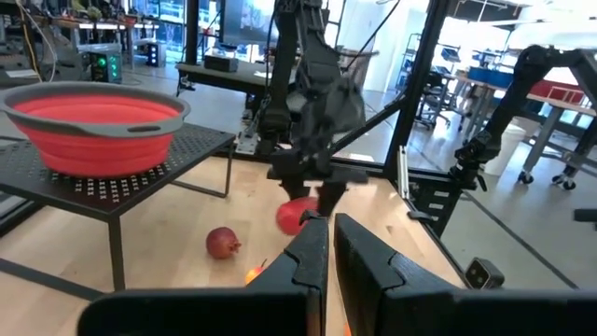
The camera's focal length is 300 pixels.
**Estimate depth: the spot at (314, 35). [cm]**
~53.9 cm

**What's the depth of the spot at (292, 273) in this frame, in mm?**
~64 mm

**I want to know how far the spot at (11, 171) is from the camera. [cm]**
~34.1 cm

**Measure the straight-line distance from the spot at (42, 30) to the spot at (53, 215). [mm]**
~4522 mm

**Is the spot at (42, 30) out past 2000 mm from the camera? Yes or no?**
yes

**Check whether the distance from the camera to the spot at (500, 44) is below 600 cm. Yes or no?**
yes

